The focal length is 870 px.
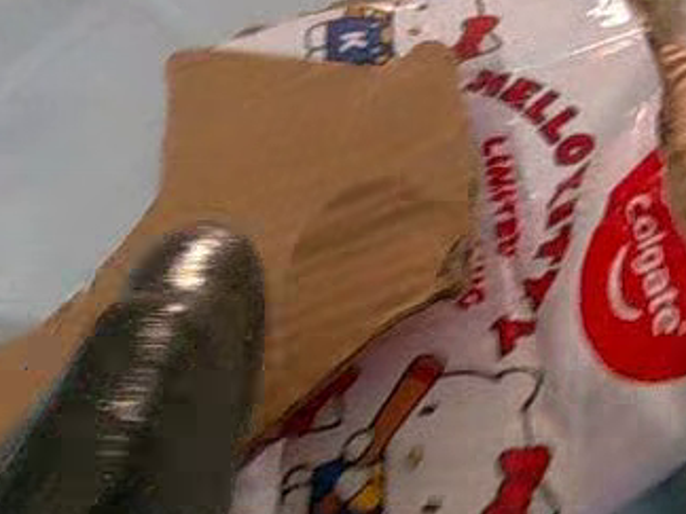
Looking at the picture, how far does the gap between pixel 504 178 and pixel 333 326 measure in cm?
2.9

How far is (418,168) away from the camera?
115mm

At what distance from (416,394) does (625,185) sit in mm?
34

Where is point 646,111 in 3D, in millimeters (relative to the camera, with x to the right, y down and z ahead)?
(37, -18, 103)

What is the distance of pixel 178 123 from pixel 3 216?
0.174 feet

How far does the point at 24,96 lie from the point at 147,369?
168 millimetres

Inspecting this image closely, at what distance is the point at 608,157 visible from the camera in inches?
4.02

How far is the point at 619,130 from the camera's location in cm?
10.4

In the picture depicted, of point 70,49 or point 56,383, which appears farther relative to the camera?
point 70,49

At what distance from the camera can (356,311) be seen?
10.9cm

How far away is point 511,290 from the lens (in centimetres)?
10.1

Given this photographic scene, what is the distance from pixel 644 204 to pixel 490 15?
0.059 meters

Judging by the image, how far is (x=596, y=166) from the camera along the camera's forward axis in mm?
102

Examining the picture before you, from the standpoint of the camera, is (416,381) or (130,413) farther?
(416,381)

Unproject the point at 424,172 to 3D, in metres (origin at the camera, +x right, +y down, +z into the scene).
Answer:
(0.011, -0.011, 0.114)

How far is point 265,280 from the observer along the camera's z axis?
0.121 metres

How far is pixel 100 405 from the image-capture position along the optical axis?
0.070 m

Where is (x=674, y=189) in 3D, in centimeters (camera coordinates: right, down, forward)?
(3.5, -0.7, 8.9)

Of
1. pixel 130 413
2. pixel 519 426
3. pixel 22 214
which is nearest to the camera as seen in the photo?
pixel 130 413

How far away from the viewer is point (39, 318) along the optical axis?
0.163 metres

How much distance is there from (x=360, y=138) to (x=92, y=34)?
12.9 centimetres

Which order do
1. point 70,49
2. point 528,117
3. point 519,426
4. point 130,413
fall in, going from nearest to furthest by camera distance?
point 130,413, point 519,426, point 528,117, point 70,49
